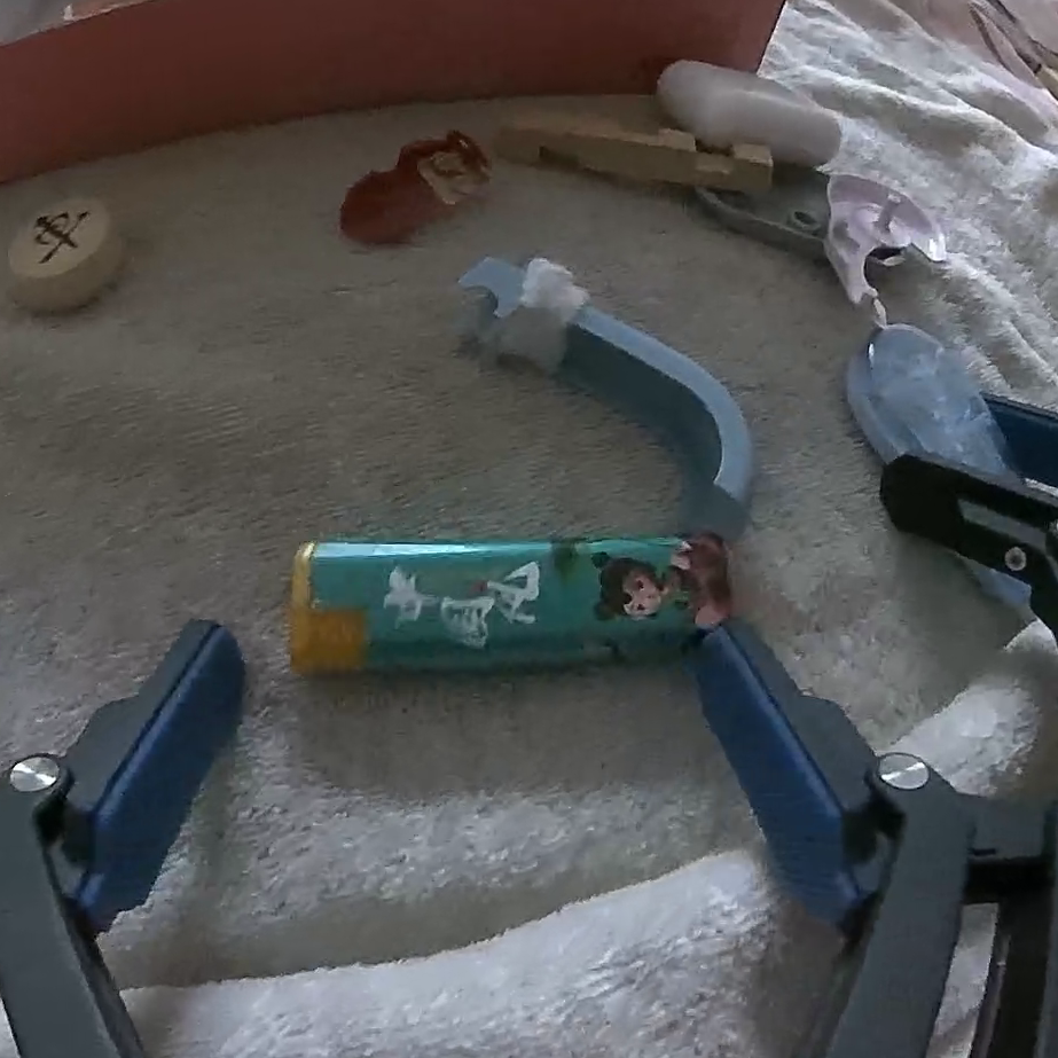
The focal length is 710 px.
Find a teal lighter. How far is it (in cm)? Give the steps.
Position in the image: (515, 603)
Opposite edges: (509, 542), (511, 666)
Span in the image = √((511 − 509)² + (666 − 542)²) = 124 px
True span ≈ 2.1 cm
Depth = focal length × true span ÷ span in the image = 710 × 2.1 ÷ 124 = 12.0 cm
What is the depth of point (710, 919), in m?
0.083
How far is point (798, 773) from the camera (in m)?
0.075
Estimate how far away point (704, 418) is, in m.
0.132
